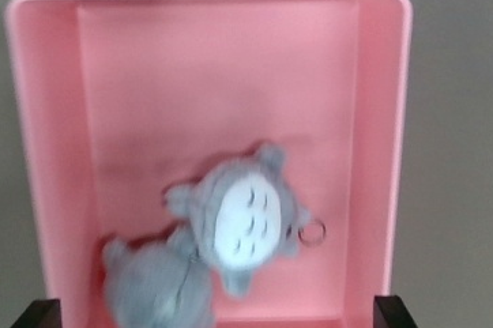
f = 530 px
### If the camera had to dodge the pink container at [142, 85], which way should it dodge, right or left?
Right

### On which side should I place a label so it stays clear of the pink container at [142, 85], left or right?
Right

